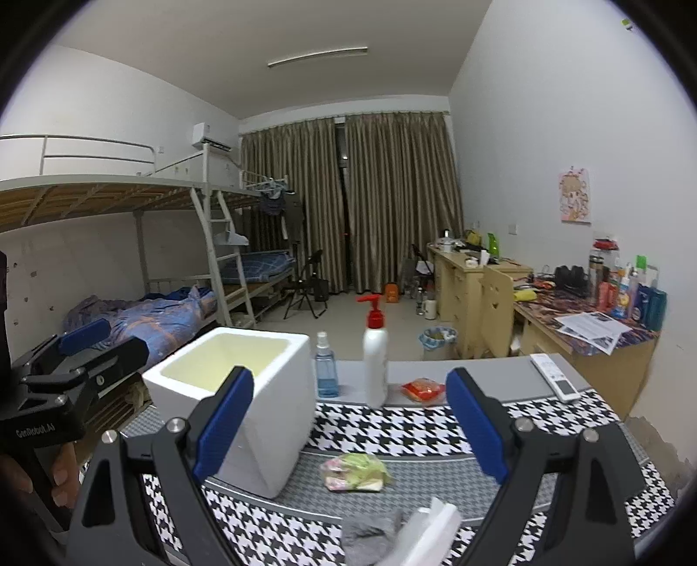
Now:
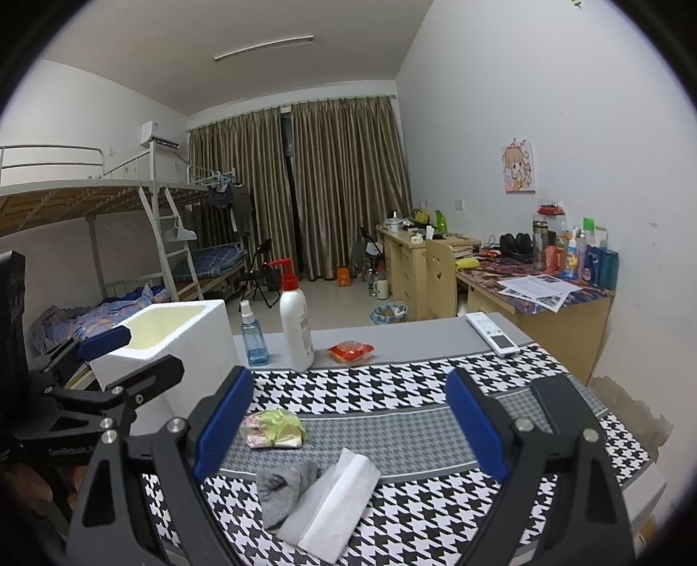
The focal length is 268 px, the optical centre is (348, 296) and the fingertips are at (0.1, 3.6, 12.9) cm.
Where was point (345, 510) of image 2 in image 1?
[433, 554]
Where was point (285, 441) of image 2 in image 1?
[367, 485]
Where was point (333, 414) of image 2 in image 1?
[411, 456]
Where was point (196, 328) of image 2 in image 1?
[282, 371]
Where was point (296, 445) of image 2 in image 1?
[378, 488]
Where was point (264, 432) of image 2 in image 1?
[346, 475]
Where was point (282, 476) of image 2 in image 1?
[380, 529]
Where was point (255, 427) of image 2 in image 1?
[338, 471]
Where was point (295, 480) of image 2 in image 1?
[391, 531]
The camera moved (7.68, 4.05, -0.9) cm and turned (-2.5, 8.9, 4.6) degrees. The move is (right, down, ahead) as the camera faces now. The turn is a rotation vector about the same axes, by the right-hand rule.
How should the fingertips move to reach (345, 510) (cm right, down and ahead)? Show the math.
Match in image 1: (433, 554)
Lens distortion: too large to triangulate
Depth ≈ 18.5 cm
Right of the camera ≈ -0.3 cm
Down from the camera ≈ 19.3 cm
Offset = (right, down, depth) - fingertips = (-0.3, 19.3, 18.5) - (0.1, 3.6, 12.9) = (-0.4, 15.7, 5.6) cm
Is that point where the fingertips would close? no
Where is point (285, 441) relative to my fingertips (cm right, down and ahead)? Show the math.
Match in image 1: (367, 485)
Lens distortion: too large to triangulate
Depth ≈ 29.0 cm
Right of the camera ≈ -7.9 cm
Down from the camera ≈ 17.9 cm
Offset = (right, down, depth) - fingertips = (-7.9, 17.9, 29.0) - (0.1, 3.6, 12.9) = (-8.0, 14.3, 16.1) cm
Is that point where the fingertips would close? no
